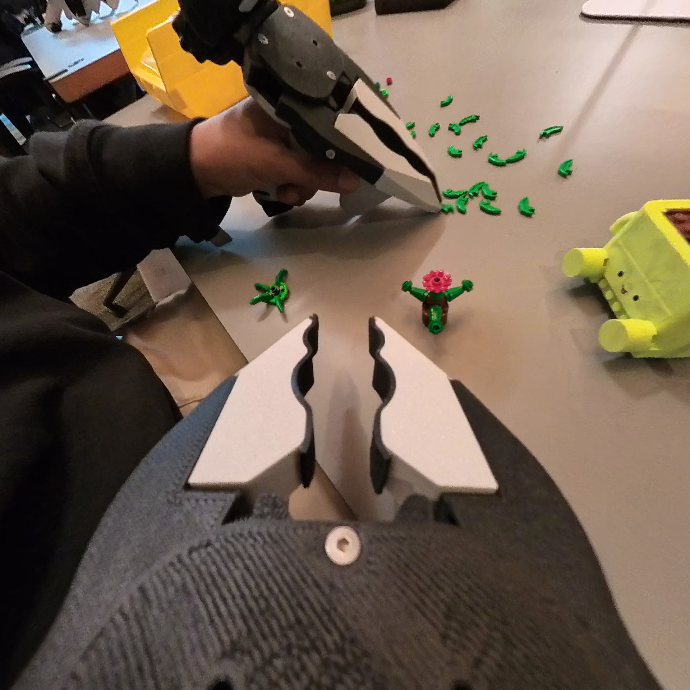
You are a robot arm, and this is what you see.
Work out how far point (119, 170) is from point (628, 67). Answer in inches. Just about 18 inches.
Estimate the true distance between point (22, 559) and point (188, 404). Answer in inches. About 4 inches.
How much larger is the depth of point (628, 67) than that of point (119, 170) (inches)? My estimate is 2 inches.
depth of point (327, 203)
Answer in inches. 11 inches from the camera.
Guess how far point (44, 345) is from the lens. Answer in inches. 7 inches from the camera.
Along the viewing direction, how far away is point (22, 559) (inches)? Close to 5 inches.
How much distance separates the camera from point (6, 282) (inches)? The camera is 8 inches from point (6, 282).
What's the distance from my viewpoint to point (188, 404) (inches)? Estimated at 9 inches.
